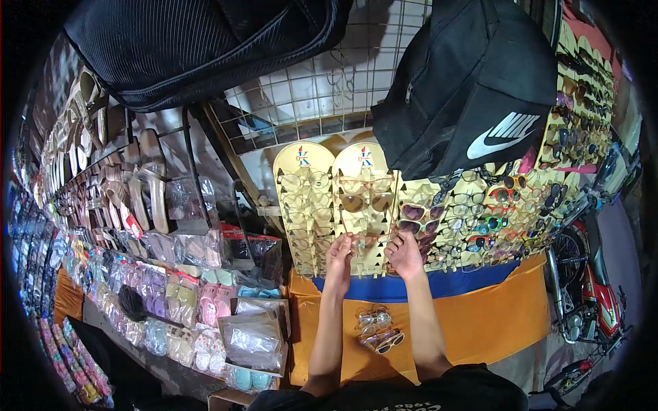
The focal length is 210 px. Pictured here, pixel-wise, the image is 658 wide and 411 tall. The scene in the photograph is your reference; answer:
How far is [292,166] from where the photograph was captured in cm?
51.8

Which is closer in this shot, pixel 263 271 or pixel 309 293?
pixel 263 271

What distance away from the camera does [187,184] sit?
461 mm

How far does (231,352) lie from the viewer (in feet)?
1.840

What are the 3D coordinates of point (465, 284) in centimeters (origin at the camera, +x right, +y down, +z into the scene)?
(58.6, 34.6, 76.7)

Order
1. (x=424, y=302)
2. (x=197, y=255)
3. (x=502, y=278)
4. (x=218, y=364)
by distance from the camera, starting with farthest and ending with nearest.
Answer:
(x=502, y=278) > (x=218, y=364) > (x=197, y=255) > (x=424, y=302)

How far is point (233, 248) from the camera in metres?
0.708

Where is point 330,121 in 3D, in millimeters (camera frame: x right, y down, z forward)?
(-10, -200, 467)

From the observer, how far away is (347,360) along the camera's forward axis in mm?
673

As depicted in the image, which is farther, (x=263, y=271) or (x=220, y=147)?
(x=263, y=271)

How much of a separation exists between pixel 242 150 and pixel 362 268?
56.9cm

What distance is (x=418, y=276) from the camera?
0.455 metres

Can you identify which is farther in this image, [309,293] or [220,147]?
[309,293]

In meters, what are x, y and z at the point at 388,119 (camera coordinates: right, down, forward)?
(0.106, -0.171, 0.380)

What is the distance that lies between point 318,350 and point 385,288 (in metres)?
0.456

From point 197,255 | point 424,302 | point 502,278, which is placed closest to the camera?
point 424,302

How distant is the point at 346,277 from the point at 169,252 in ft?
2.047

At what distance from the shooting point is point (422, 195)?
1.875 ft

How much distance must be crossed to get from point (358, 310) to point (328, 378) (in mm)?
469

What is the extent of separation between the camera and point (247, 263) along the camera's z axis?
59.5 centimetres

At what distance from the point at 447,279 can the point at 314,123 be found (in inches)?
31.94

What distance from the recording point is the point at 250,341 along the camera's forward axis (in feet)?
1.892

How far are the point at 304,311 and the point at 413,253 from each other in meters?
0.529
